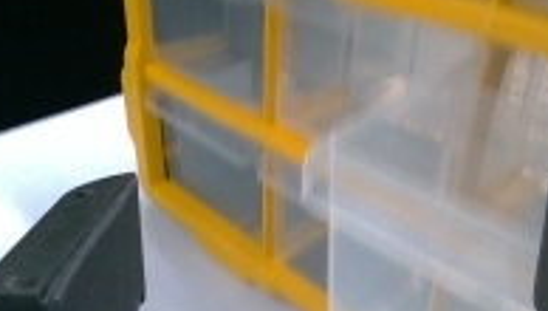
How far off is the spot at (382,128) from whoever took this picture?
Around 18.9cm.
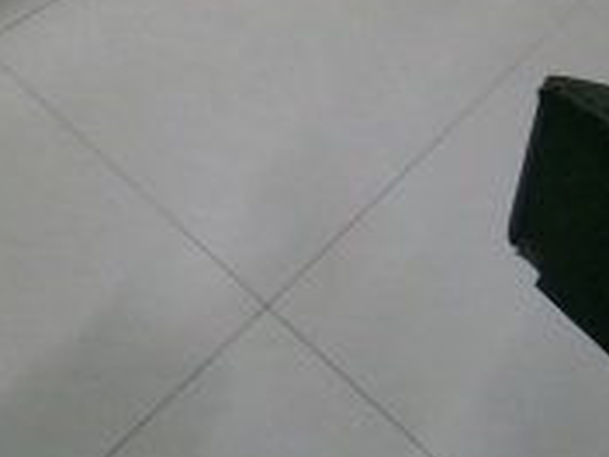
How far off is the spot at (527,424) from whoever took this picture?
Around 14.8cm.
